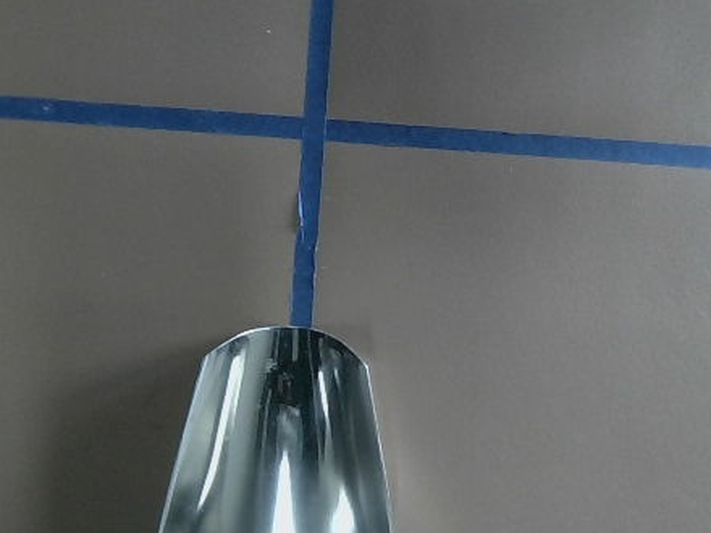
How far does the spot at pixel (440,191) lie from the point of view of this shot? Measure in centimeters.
33.9 centimeters

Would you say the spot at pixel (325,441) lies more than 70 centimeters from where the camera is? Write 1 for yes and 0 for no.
0

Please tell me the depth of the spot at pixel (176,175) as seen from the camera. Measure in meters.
0.342 meters

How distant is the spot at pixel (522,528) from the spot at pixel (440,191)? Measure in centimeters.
16.0 centimeters

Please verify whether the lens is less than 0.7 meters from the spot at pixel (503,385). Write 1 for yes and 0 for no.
1

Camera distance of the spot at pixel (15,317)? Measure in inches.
13.5 inches

